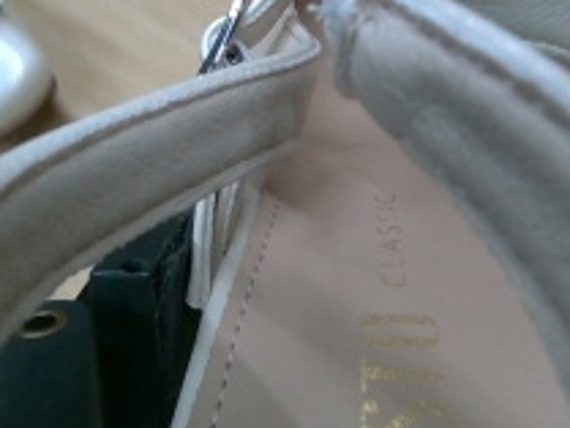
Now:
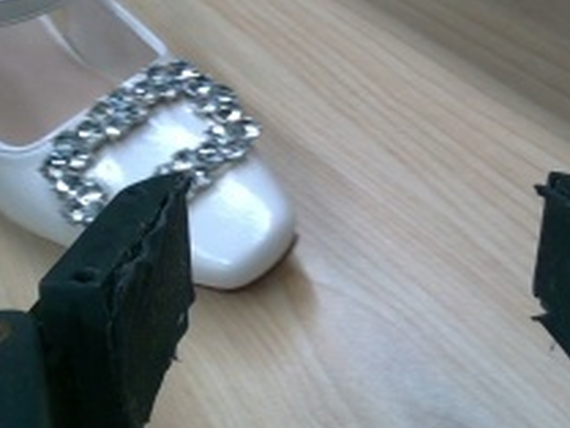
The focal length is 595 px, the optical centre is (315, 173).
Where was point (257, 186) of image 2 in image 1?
[9, 40]
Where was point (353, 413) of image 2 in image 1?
hidden
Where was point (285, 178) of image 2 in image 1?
[57, 49]
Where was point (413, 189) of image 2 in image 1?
[170, 39]
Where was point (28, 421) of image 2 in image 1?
on the gripper
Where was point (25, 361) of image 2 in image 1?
on the gripper
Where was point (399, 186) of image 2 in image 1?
[158, 39]
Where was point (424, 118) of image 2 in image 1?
out of view
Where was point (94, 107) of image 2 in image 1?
out of view
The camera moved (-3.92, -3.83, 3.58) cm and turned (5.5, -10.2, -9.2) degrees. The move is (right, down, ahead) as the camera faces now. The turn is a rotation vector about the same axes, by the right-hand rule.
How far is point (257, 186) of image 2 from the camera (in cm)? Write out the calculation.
In image 1: (9, 40)
Lens distortion: small
Corrected for the turn = (9, 40) rotated by (-5.5, 10.2, 9.2) degrees = (155, 71)
Parallax in y = 71 - 186 = -115 px
Pixels from centre = 71 - 173 = -102 px
Depth = (focal length × move down - pixels from centre × move ahead) / parallax = (595 × (-3.83) - (-102) × 3.58) / (-115) = (-2278.85 - (-365.16)) / (-115) = -1913.69 / (-115) = 16.6 cm
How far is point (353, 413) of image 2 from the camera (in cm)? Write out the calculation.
In image 1: hidden, so can't triangulate
Depth by eye ≈ 14.9 cm
